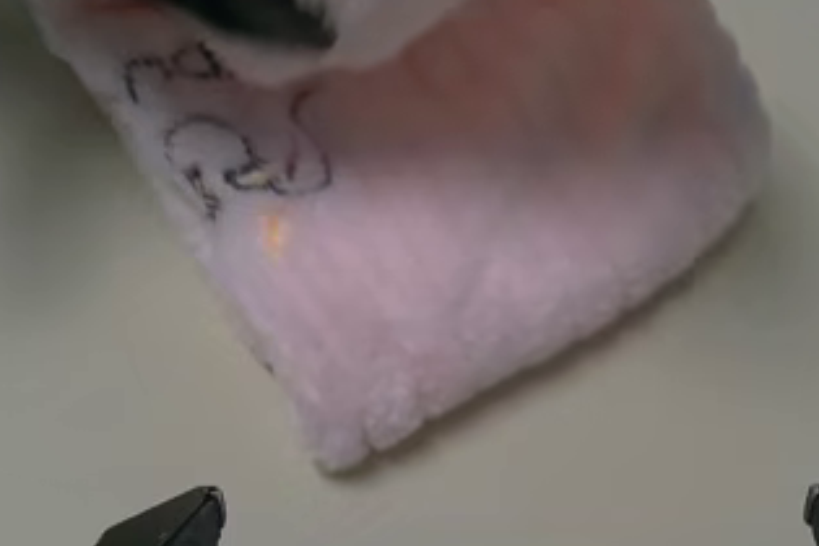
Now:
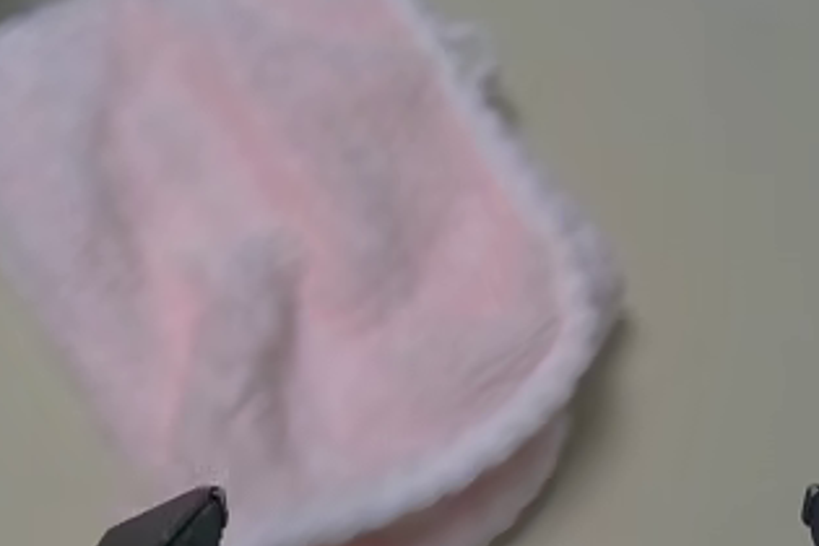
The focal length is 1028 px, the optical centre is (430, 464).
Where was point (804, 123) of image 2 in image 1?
out of view
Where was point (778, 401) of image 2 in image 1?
out of view
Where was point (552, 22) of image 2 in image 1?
out of view
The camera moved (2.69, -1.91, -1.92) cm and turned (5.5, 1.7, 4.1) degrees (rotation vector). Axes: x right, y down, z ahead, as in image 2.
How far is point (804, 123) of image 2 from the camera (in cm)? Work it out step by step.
Same point in image 1: out of view, so can't triangulate
Depth by eye ~ 31.1 cm
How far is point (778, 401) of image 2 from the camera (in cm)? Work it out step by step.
Same point in image 1: out of view, so can't triangulate
Depth by eye ~ 28.5 cm
